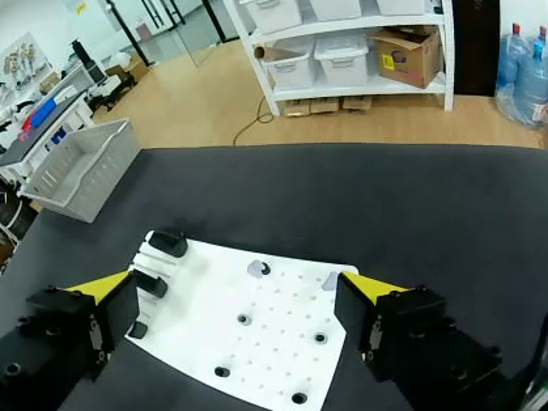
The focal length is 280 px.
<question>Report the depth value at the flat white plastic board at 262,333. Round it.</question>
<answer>Around 25cm</answer>
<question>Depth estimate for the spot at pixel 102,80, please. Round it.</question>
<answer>Around 319cm</answer>
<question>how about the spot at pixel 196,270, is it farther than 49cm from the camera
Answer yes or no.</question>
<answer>No</answer>
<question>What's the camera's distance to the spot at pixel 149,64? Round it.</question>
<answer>Around 379cm</answer>
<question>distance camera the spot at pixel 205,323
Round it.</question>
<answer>Around 28cm</answer>
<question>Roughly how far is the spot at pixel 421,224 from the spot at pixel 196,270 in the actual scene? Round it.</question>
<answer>Around 27cm</answer>
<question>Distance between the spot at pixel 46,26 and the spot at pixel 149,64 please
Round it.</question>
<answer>Around 219cm</answer>
